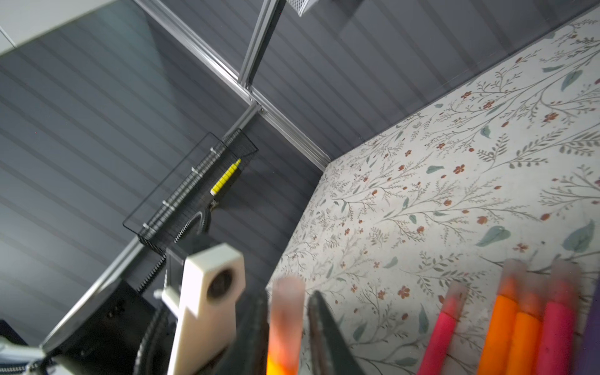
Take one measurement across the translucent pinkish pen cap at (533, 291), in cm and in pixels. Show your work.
Physical size ≈ 3.5 cm
Edges: (529, 314), (537, 274)
Size in pixels = √((537 - 529)² + (314 - 274)²) = 41 px
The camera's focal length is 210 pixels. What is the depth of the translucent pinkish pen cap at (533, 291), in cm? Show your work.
Depth = focal length × physical size / size in pixels = 210 × 3.5 / 41 = 17.9 cm
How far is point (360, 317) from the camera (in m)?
0.316
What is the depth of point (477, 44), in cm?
42.9
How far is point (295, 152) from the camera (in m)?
0.882
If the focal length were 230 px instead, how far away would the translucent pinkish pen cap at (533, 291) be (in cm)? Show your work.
Depth = focal length × physical size / size in pixels = 230 × 3.5 / 41 = 19.6 cm
